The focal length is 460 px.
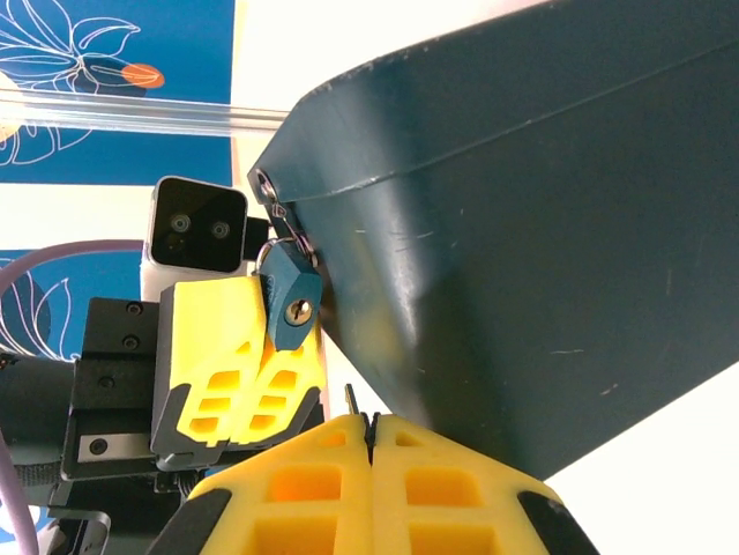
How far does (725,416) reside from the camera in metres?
0.151

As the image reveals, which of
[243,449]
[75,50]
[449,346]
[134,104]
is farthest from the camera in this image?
[134,104]

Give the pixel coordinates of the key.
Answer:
[352, 400]

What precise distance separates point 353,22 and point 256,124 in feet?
1.138

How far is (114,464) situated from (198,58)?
65.9 centimetres

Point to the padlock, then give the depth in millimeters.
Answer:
(290, 296), 123 millimeters

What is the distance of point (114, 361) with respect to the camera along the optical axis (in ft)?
0.570

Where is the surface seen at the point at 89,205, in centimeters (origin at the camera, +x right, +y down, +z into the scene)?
(-44.8, -11.6, 72.5)

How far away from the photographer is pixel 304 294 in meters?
0.125

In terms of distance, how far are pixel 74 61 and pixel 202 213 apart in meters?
0.626

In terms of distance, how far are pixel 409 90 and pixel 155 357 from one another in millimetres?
158

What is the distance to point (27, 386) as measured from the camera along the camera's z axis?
21.3 centimetres

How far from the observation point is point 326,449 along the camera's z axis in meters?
0.076

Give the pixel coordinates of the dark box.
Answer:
(520,231)

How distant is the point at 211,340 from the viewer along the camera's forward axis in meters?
0.128

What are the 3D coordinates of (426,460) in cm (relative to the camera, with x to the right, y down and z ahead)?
(0.9, 2.9, 7.2)

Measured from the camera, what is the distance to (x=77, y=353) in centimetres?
68.0

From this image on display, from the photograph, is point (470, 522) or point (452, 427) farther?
point (452, 427)

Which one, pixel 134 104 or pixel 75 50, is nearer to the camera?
pixel 75 50

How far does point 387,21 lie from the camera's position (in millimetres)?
423
